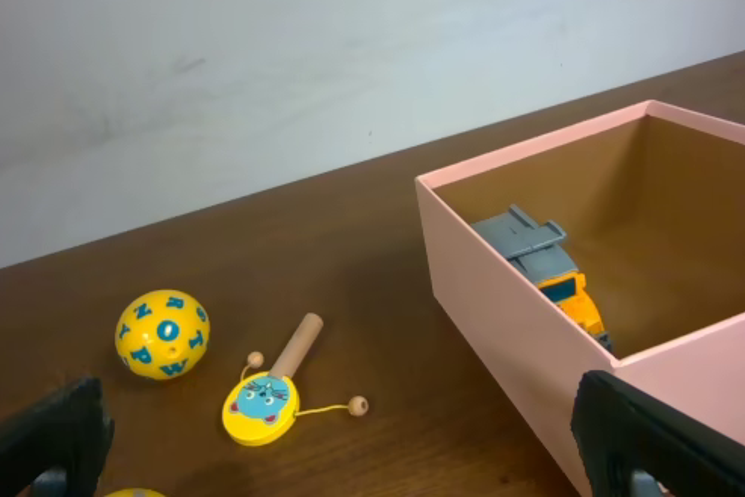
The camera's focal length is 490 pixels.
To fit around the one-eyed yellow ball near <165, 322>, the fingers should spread 0.06 metres.
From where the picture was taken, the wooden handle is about 0.35 metres away.
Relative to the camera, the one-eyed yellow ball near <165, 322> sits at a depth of 0.33 metres.
